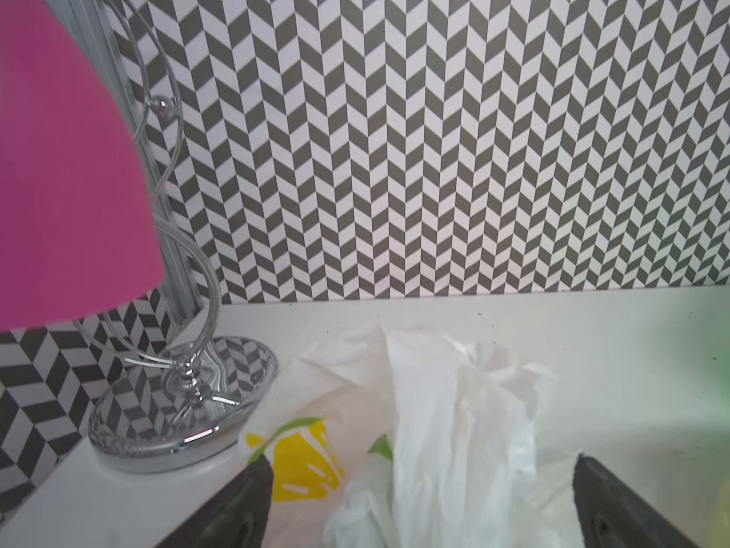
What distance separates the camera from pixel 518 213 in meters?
0.453

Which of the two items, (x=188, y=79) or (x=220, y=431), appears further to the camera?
(x=188, y=79)

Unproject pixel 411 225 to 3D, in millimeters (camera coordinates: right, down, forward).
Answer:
(75, -67, 466)

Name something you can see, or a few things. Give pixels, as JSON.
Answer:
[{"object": "pink goblet", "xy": [37, 189]}, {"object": "chrome rack", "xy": [179, 418]}]

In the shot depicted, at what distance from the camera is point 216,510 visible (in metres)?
0.071

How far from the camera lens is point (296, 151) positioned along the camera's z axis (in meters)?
0.430

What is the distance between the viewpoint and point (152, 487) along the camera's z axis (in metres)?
0.242

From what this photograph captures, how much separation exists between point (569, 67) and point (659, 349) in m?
0.352

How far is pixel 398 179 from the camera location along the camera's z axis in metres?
0.443

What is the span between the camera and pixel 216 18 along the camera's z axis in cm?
38.3

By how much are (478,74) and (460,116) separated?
4.9cm

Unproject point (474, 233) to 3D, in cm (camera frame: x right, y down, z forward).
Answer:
(17.6, -5.8, 46.8)

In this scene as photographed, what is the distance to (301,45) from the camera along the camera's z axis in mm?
390

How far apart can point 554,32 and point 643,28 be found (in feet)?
0.370

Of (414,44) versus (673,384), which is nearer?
(673,384)

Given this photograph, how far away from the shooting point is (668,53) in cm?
36.3

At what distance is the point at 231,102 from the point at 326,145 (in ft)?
0.388

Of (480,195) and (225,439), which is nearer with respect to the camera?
(225,439)
